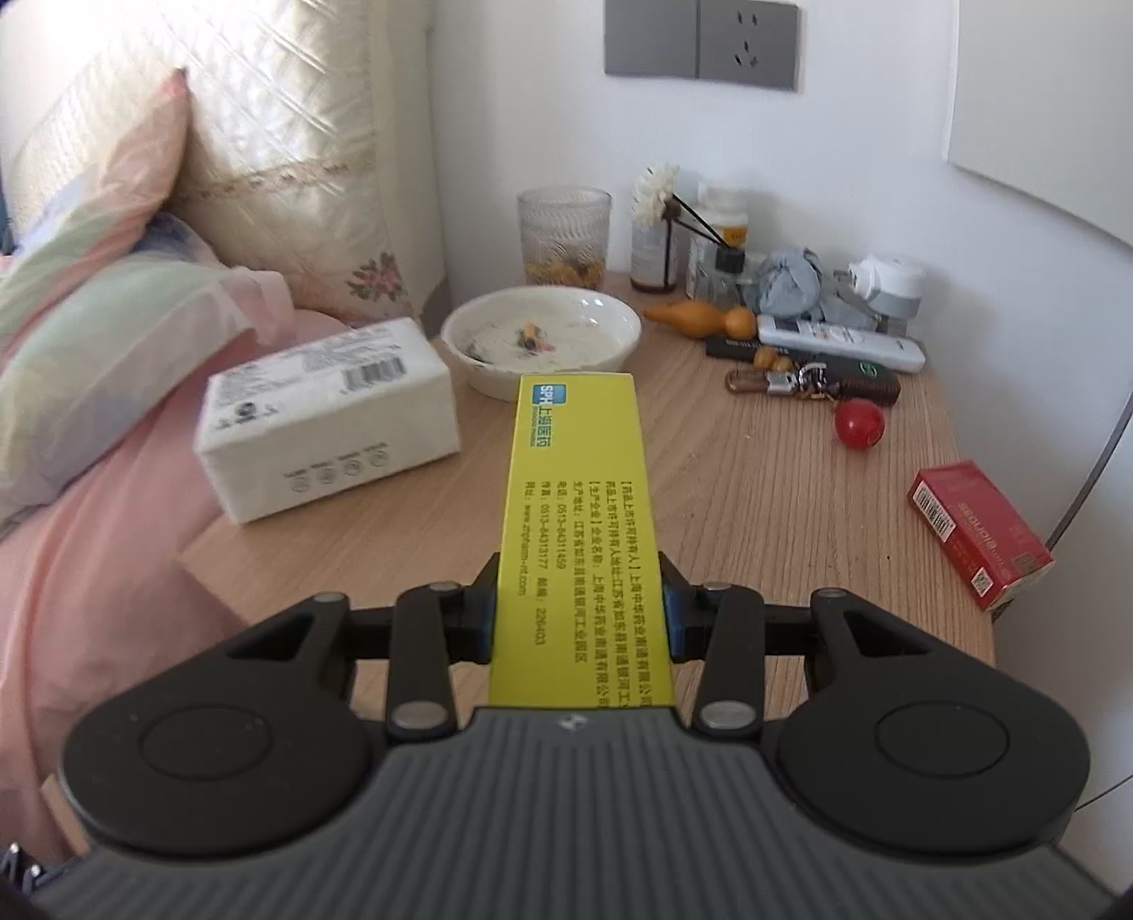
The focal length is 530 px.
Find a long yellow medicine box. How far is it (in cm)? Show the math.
Pixel: (578, 510)
Opposite edges: (501, 540), (656, 540)
Size in pixels = 656 - 501 = 155 px
Actual size: about 3.7 cm
Distance from the camera = focal length * actual size / size in pixels = 530 * 3.7 / 155 = 12.7 cm
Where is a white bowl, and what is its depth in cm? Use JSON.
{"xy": [542, 337], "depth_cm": 37.8}
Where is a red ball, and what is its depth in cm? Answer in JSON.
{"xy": [859, 422], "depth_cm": 27.8}
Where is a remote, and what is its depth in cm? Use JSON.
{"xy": [843, 344], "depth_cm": 36.2}
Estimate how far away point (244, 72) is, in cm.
36.3
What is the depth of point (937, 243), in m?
0.377
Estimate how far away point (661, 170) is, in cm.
35.9
